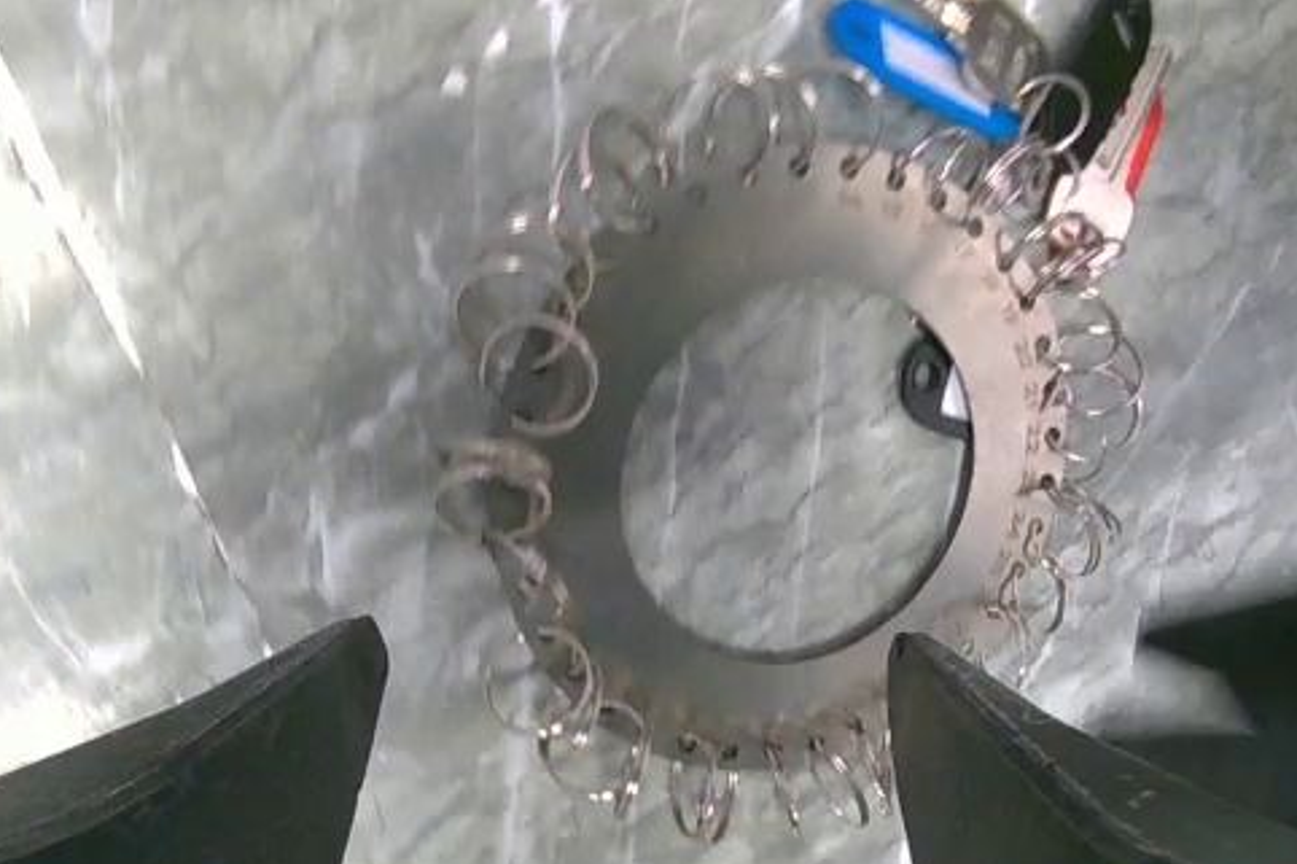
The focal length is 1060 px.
If the box drawn around the red-headed key located at column 1126, row 152 is expanded until it covers the blue-tagged key located at column 924, row 76 too, which vertical edge of the box stays where it was, the right or left one?
right
To reach the blue-tagged key located at column 924, row 76 starting at the red-headed key located at column 1126, row 152, which would be the wrong way to move in the image, left or right?
right
